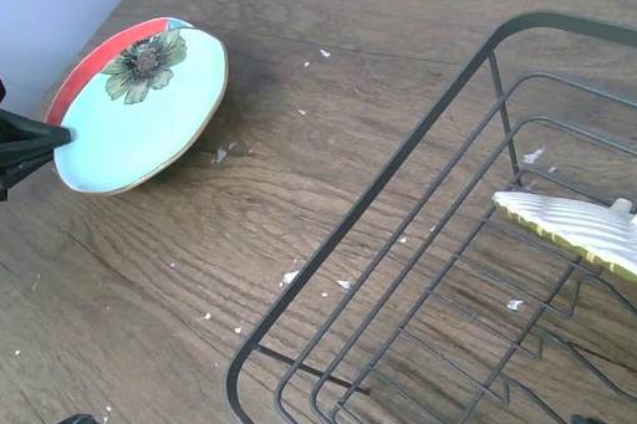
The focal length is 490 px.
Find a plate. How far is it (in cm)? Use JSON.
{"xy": [143, 96], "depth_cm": 48.2}
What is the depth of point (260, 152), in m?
0.444
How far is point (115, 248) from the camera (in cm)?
46.4
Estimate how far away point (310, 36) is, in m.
0.485
